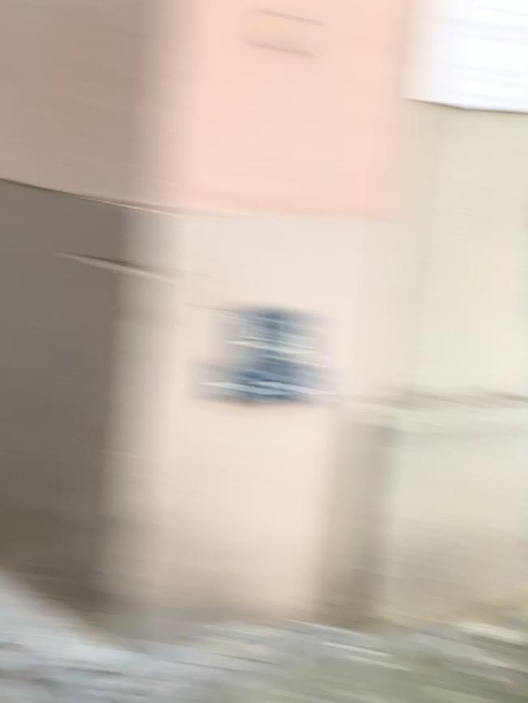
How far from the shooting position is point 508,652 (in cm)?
280

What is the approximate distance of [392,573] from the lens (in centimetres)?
285

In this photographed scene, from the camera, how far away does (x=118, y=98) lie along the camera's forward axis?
2.54 metres

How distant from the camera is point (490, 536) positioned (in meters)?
2.90

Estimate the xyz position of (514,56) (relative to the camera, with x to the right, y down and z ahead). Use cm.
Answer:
(54, -63, 276)

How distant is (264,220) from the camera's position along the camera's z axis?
271cm

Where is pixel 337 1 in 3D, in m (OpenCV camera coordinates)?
(0.15, -0.71, 2.59)

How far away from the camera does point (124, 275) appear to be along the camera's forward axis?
8.62 ft

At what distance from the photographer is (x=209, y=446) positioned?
9.17 ft

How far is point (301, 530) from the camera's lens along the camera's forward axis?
2804 mm

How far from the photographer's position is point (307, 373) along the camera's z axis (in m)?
2.77

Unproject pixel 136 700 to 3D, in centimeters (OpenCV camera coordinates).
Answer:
(-24, 66, 247)
